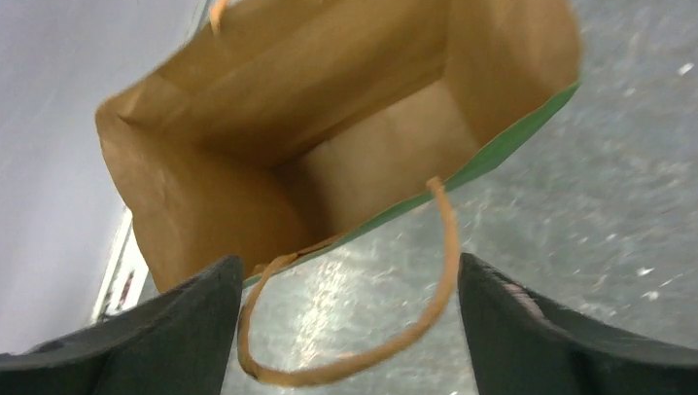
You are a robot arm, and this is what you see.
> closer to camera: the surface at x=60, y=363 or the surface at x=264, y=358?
surface at x=60, y=363
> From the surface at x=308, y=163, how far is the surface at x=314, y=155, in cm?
1.1
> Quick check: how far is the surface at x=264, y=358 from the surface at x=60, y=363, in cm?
43.8
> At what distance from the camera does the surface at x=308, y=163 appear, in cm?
46.3
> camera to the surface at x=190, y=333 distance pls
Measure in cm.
9.9
